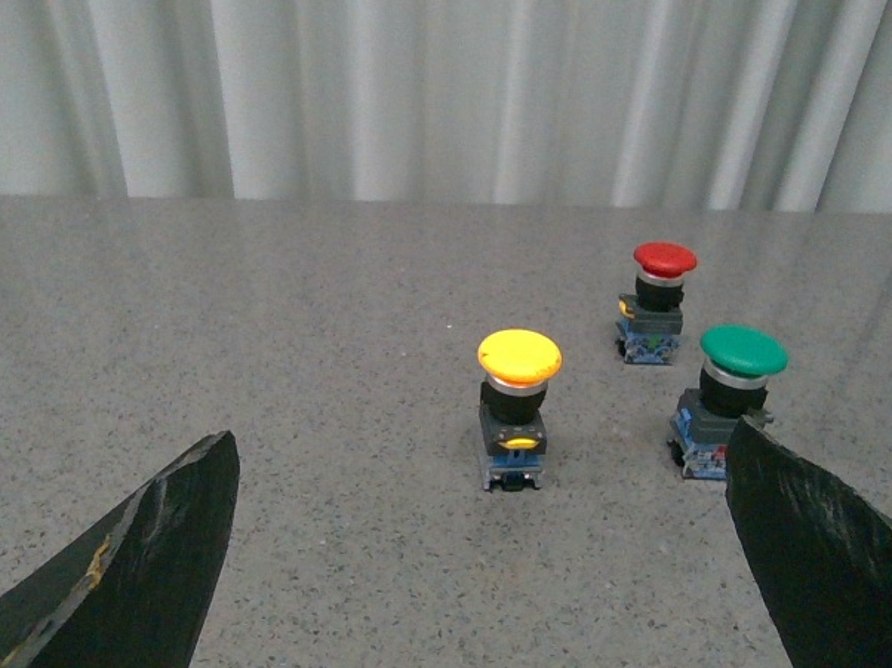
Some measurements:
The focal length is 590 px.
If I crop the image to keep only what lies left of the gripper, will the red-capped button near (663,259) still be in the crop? no
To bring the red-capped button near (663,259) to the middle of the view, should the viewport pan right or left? right
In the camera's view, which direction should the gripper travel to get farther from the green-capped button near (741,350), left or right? left
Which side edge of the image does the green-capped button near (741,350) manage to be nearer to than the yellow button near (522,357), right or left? right
